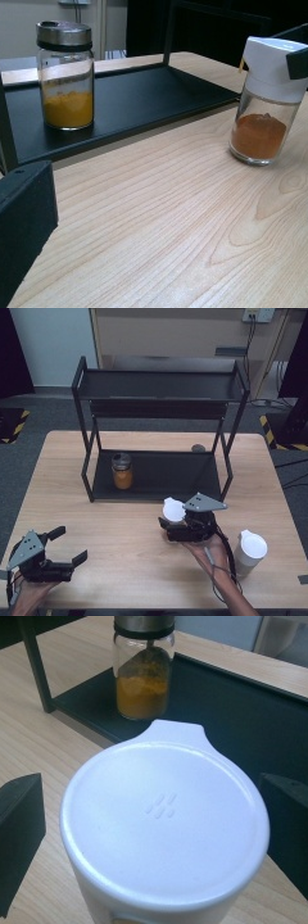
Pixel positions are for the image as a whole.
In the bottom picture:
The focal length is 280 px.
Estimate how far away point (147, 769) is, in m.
0.09
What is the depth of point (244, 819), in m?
0.08
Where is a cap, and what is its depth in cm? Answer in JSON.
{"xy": [164, 820], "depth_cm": 7.9}
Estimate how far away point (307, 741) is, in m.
0.34
